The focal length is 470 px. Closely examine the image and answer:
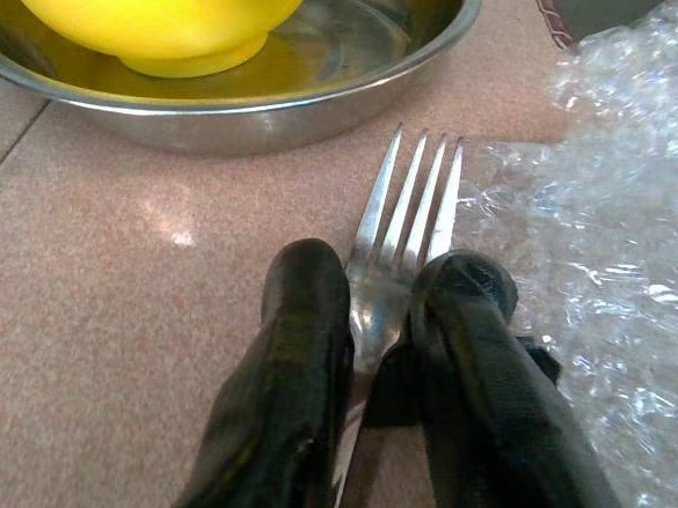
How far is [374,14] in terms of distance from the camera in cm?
19.5

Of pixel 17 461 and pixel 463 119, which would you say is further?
pixel 463 119

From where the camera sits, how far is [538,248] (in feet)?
0.366

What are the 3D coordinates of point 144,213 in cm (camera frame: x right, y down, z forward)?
(-5.5, -1.1, 13.1)

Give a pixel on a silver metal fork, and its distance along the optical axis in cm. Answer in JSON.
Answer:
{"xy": [405, 232], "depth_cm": 12.3}

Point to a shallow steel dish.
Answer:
(316,91)

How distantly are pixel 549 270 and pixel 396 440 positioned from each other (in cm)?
5.1

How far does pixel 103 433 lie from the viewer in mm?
95

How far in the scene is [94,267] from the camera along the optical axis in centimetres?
12.0

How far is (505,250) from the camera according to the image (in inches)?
4.59

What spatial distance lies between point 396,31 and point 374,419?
15.3 centimetres

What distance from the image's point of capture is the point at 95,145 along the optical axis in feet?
0.485

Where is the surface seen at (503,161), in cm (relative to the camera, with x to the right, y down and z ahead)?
(5.0, -2.8, 14.3)

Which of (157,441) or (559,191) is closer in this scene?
(157,441)

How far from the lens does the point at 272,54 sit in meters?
0.182

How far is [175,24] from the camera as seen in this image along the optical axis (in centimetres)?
13.4

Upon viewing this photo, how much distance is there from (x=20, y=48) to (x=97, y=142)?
3.3cm

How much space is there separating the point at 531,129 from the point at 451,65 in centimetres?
4.9

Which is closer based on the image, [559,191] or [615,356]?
[615,356]
